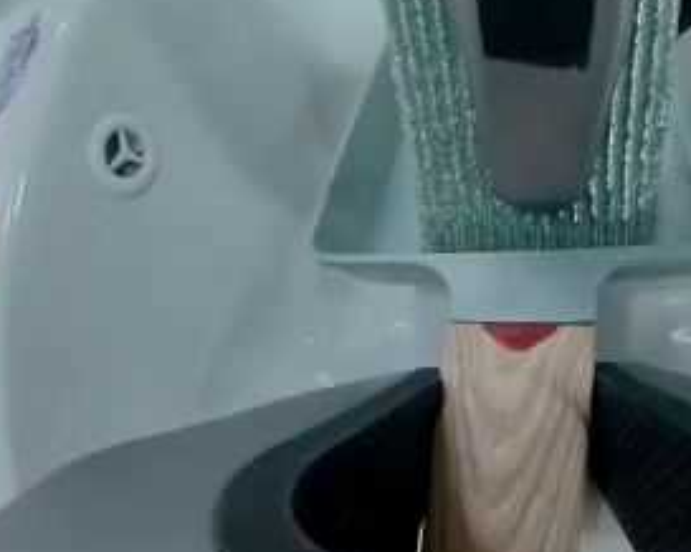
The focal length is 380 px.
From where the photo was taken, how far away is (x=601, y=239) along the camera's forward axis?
9.7cm

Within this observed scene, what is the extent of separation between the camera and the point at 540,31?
0.049m

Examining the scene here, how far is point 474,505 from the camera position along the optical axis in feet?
0.271

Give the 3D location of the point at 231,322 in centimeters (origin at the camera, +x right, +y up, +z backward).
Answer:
(-4.9, -2.1, -18.0)

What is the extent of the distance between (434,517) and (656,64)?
0.124 m

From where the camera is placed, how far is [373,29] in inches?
9.16

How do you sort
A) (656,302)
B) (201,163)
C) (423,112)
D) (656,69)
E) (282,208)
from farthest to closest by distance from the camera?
1. (282,208)
2. (201,163)
3. (656,302)
4. (423,112)
5. (656,69)

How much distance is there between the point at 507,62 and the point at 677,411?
0.072 metres

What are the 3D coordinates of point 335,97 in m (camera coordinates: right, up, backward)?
(-0.011, 0.106, -0.225)

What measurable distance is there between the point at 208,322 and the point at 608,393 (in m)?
0.149

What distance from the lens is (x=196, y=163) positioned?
0.536ft

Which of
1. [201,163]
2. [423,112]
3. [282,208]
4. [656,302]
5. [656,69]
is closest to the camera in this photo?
[656,69]

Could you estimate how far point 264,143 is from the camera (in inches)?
7.63

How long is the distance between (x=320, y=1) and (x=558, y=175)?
0.219m

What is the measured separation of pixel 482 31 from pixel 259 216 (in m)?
0.154

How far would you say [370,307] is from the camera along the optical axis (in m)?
0.188

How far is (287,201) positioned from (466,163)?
120 mm

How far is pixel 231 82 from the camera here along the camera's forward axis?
0.576 ft

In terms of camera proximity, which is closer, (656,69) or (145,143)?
(656,69)

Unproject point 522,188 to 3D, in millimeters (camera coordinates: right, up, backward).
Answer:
(43, 21, -86)

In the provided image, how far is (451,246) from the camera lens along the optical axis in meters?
0.130

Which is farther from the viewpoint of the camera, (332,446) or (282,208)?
(282,208)
